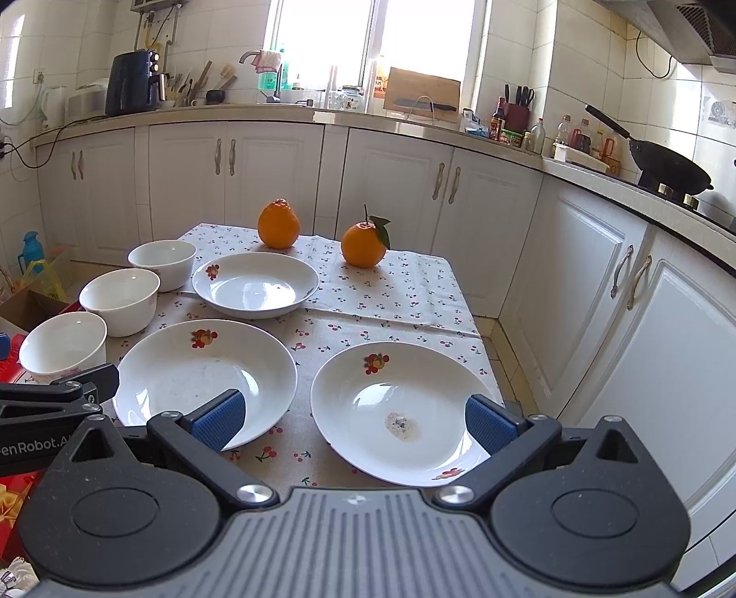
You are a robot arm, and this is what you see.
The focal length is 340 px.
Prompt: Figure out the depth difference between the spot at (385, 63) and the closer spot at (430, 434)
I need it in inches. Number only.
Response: 40.7

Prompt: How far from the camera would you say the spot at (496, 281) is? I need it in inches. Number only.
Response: 53.2

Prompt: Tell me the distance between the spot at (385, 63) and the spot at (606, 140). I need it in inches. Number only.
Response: 44.0

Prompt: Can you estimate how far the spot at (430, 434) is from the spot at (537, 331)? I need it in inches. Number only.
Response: 38.0

